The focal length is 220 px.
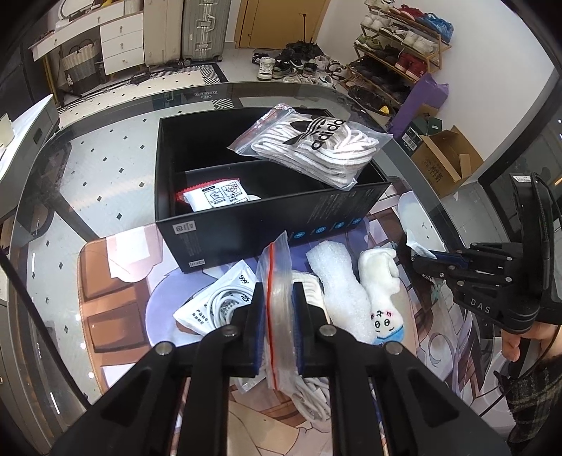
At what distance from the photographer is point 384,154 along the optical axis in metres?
0.363

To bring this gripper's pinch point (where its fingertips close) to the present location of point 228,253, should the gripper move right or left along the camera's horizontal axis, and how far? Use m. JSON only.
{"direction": "left", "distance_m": 0.037}

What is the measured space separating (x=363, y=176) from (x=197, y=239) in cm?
14.6

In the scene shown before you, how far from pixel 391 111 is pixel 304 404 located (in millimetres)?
1082

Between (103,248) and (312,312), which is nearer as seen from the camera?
(312,312)

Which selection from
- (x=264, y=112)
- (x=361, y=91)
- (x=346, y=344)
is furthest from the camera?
(x=361, y=91)

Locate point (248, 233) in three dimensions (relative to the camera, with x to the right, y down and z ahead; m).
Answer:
(-0.021, 0.000, 0.140)

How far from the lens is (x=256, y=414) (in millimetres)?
118

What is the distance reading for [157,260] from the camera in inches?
6.19

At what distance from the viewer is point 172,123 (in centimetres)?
15.1

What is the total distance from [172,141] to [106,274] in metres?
0.132

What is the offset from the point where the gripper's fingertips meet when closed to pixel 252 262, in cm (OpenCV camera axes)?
(-2.2, -1.0, 4.6)

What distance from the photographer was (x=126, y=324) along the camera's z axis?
126 mm

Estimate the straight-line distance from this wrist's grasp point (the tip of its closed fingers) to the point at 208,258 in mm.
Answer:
58

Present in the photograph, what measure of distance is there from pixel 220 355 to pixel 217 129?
0.183 meters

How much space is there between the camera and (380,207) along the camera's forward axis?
244 millimetres

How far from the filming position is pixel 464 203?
1.105m

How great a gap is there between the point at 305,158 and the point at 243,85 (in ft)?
1.026

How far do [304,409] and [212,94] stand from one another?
0.434 meters

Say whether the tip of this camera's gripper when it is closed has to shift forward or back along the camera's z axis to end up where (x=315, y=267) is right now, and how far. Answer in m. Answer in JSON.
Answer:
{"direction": "forward", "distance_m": 0.042}

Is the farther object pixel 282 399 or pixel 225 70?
pixel 225 70

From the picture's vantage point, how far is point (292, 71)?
49.26 inches

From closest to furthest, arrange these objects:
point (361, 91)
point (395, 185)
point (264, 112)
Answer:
point (264, 112) < point (395, 185) < point (361, 91)

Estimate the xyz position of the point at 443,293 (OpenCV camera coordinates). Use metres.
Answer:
(0.207, 0.077, 0.207)

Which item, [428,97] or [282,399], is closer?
[282,399]

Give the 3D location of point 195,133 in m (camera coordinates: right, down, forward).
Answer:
(-0.077, -0.091, 0.170)

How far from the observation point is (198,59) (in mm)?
1160
